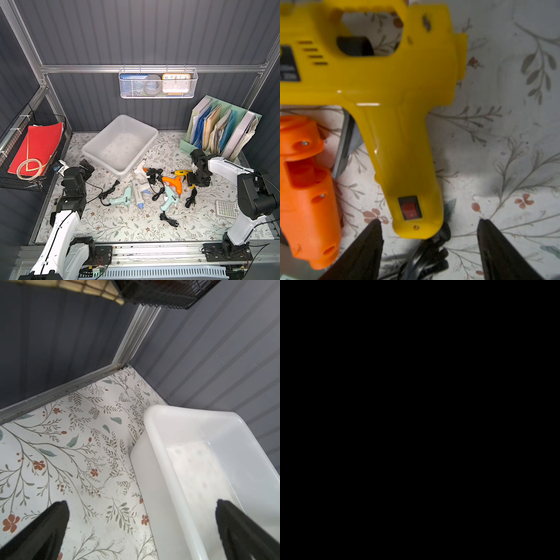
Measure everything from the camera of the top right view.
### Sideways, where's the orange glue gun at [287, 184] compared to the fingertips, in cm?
My estimate is 8.3 cm to the left.

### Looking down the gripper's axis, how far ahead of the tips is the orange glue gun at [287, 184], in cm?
Still 0.6 cm.

